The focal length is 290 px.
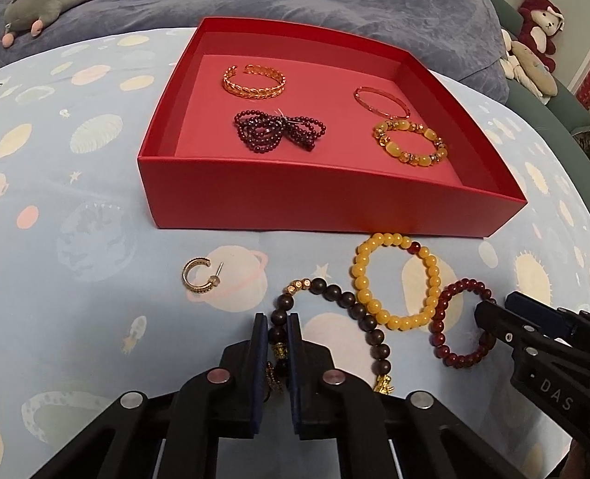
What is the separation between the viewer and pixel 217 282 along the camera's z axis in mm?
132

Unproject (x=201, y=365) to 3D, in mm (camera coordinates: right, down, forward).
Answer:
(-41, 56, 113)

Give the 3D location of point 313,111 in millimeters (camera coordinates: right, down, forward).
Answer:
(17, -111, 229)

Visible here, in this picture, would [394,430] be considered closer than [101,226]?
Yes

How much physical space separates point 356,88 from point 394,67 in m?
0.082

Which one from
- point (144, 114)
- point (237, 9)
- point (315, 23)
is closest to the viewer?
point (144, 114)

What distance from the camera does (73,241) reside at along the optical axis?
12.6cm

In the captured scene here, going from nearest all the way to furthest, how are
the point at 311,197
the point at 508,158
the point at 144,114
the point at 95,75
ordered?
the point at 311,197 < the point at 144,114 < the point at 95,75 < the point at 508,158

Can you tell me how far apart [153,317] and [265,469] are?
0.286ft

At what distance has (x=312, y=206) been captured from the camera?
13.8 centimetres

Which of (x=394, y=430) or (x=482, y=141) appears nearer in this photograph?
(x=394, y=430)

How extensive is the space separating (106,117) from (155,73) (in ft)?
0.271

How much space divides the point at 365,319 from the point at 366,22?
3.167 feet

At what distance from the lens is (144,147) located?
0.333 ft

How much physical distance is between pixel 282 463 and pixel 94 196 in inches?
7.06

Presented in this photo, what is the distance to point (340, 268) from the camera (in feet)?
0.500

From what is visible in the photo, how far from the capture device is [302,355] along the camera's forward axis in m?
0.088

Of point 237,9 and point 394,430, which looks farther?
point 237,9

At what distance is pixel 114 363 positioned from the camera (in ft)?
0.337

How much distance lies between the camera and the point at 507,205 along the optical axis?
6.12 inches

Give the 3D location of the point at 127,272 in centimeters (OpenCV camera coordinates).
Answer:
(-8.5, 1.6, 12.6)

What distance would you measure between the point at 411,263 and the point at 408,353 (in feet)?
0.188

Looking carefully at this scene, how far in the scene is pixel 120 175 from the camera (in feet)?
0.508
